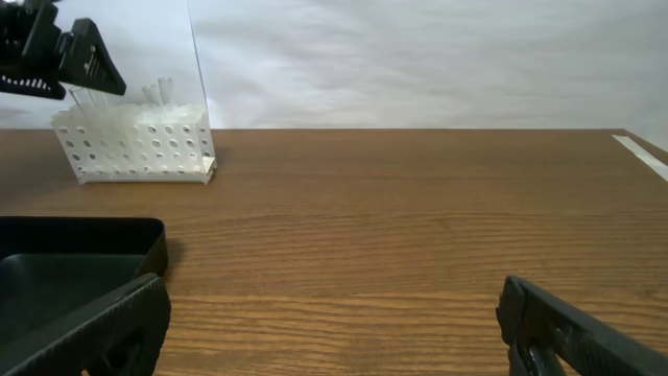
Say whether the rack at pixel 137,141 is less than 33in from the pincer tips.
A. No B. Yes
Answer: B. Yes
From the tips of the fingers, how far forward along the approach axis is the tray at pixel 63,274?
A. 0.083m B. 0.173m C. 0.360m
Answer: B. 0.173m
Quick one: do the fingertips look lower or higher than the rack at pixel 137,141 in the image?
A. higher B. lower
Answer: B. lower
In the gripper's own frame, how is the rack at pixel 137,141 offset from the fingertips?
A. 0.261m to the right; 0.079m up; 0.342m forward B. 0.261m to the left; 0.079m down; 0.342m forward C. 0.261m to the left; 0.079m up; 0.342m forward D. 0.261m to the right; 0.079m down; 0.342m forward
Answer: B. 0.261m to the left; 0.079m down; 0.342m forward
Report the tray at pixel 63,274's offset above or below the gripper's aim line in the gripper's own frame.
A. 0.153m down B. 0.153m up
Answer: A. 0.153m down
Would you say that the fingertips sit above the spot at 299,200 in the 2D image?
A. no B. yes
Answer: A. no
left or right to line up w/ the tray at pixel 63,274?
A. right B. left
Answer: B. left
